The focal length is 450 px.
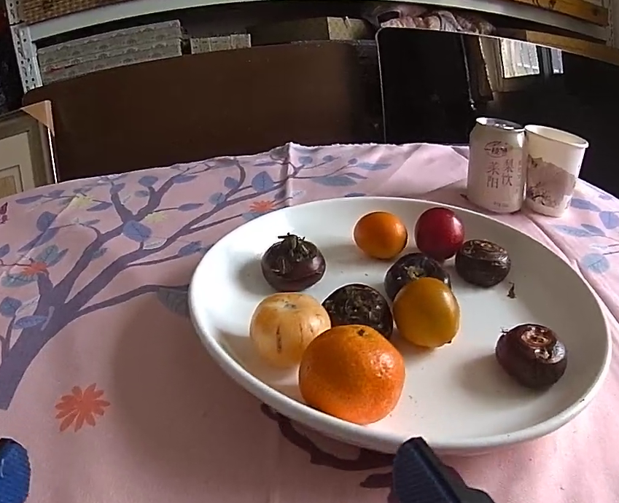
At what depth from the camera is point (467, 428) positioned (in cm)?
19.1

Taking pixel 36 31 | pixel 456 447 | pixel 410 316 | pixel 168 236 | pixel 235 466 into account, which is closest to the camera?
pixel 456 447

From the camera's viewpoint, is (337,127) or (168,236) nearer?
(168,236)

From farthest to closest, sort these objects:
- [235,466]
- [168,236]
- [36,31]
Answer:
[36,31], [168,236], [235,466]

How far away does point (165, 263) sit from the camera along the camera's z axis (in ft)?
1.136

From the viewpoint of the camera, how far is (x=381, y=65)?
1061mm

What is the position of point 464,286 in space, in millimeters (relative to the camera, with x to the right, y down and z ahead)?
(111, 21, 304)

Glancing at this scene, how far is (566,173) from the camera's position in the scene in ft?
1.338

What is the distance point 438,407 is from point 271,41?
3.995 feet

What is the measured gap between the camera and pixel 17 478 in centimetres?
8.2

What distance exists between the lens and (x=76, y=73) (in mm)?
1028

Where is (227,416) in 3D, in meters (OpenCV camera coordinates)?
(-0.039, 0.080, 0.205)

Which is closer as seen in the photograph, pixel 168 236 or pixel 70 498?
pixel 70 498

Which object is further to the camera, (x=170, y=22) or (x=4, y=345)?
(x=170, y=22)

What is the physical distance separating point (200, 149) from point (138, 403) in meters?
0.990

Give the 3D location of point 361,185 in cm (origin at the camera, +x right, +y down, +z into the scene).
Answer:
(5.9, -7.3, 49.4)

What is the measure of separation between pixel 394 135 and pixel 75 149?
829 mm

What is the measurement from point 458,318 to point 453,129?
3.370 feet

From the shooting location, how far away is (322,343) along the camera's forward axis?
18.5 cm

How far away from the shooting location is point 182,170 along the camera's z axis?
54.3cm

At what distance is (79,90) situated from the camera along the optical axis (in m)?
1.011

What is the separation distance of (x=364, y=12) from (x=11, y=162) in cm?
108.4

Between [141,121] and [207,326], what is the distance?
39.54 inches
